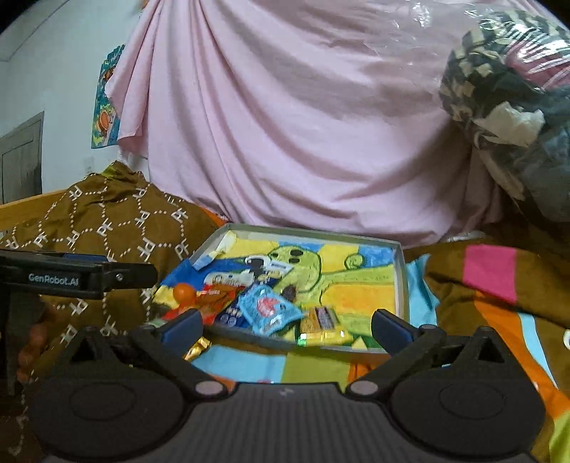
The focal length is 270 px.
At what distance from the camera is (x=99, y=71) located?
60.7 cm

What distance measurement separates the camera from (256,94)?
1.678 ft

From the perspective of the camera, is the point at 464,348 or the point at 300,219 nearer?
the point at 464,348

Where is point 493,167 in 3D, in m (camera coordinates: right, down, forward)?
(0.377, -0.148, 0.358)

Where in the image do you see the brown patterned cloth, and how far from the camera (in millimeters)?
(107,221), 400 millimeters

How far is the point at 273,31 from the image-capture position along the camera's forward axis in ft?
1.522

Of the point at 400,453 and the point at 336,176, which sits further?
the point at 336,176

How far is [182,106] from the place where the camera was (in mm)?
518

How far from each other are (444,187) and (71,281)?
62.7 cm

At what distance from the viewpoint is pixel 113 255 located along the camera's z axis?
0.372 metres

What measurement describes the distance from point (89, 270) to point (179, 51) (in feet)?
2.065

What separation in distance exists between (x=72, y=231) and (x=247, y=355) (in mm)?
391

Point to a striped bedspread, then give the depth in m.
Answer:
[499,285], 0.282 m

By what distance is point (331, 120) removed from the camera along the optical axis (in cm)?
51.4

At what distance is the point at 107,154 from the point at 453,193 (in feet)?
3.294

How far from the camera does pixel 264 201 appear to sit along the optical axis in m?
0.549

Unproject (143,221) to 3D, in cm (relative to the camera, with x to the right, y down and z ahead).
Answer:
(-25.5, -4.8, 41.7)

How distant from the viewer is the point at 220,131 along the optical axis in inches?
21.35

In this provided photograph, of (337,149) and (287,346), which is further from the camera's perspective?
(337,149)
